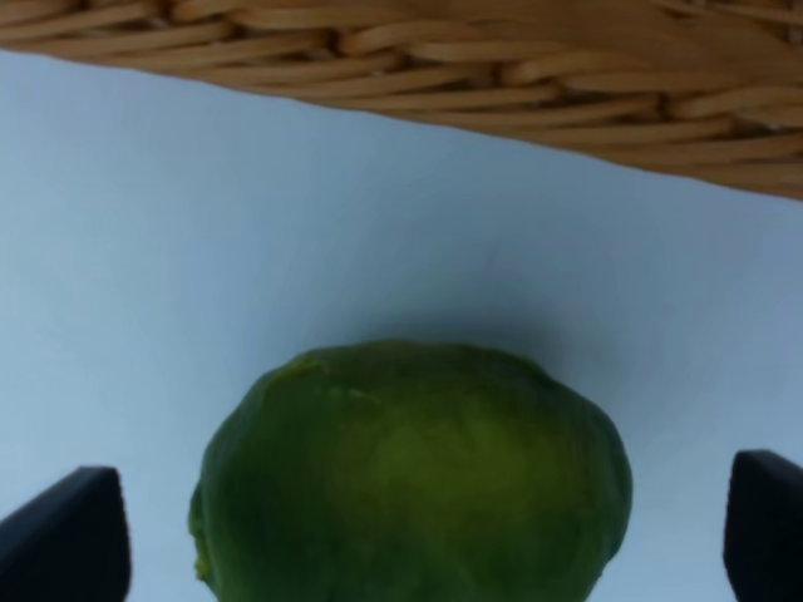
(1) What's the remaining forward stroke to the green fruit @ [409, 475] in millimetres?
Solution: 13
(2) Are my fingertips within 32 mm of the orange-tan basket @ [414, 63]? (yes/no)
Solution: no
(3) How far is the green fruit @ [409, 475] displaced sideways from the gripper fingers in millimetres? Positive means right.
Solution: -3
